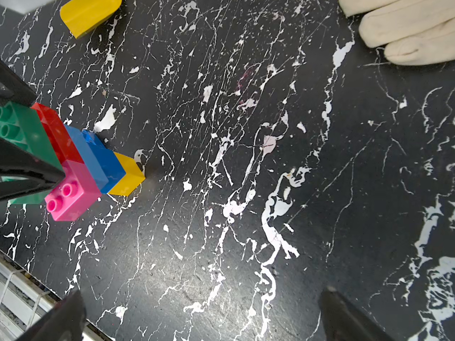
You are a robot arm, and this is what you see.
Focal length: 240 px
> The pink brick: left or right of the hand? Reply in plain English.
Compared with the jaws, the pink brick is off to the left.
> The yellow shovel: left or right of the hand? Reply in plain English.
Compared with the jaws, the yellow shovel is off to the left.
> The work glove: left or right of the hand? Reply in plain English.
Compared with the jaws, the work glove is off to the right.
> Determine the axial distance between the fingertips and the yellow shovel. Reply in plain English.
The gripper's remaining advance to be level with the yellow shovel is 343 millimetres.
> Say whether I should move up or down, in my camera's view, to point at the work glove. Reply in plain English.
In the camera picture, the vertical way to aim at the work glove is up.
